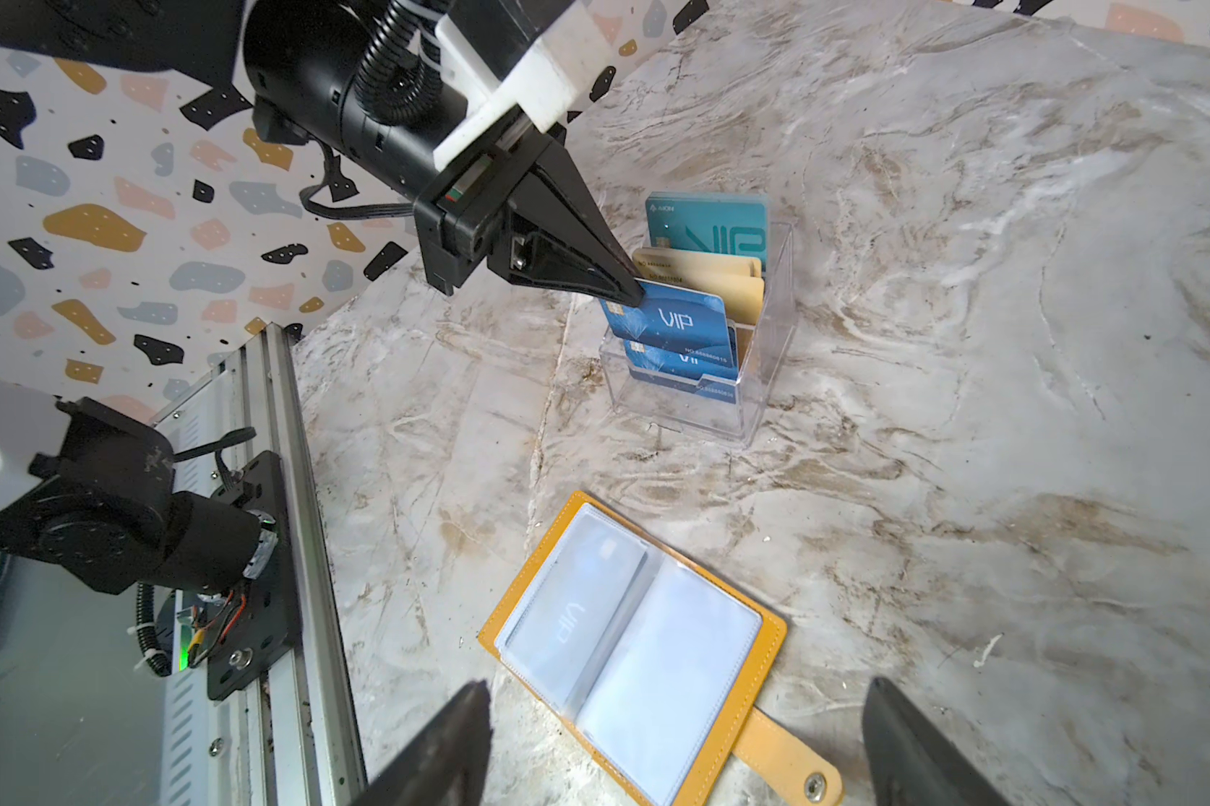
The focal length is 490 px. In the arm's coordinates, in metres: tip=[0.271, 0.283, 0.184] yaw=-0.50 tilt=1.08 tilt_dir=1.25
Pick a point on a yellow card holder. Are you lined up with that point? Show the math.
Yellow card holder: at (669, 676)
Going straight down, the gripper lands at: (781, 740)
Offset right in the image ≈ -0.054 m
Offset up in the image ≈ 0.028 m
Image right, in the arm's axes = (cos(yaw), sin(yaw)) = (cos(-0.50), sin(-0.50)) = (0.878, -0.479)
Image up, in the arm's axes = (-sin(yaw), cos(yaw)) = (0.479, 0.878)
Move = offset right · image right + offset up · image up = -0.054 · (0.878, -0.479) + 0.028 · (0.479, 0.878) = (-0.034, 0.050) m
Target = tip + move = (0.271, 0.283) + (-0.034, 0.050) = (0.237, 0.333) m
Distance to move = √((-0.034)² + 0.050²) = 0.060 m
Lined up (within 0.02 m)? 0.060 ≥ 0.02, so no
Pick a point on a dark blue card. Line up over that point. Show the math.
Dark blue card: at (676, 318)
Going straight down, the gripper lands at: (781, 740)
Offset right in the image ≈ -0.029 m
Offset up in the image ≈ 0.199 m
Image right, in the arm's axes = (cos(yaw), sin(yaw)) = (cos(-0.50), sin(-0.50)) = (0.878, -0.479)
Image up, in the arm's axes = (-sin(yaw), cos(yaw)) = (0.479, 0.878)
Move = offset right · image right + offset up · image up = -0.029 · (0.878, -0.479) + 0.199 · (0.479, 0.878) = (0.070, 0.189) m
Target = tip + move = (0.271, 0.283) + (0.070, 0.189) = (0.341, 0.472) m
Distance to move = √(0.070² + 0.189²) = 0.202 m
Lined up to begin with (within 0.02 m)? 0.202 ≥ 0.02, so no
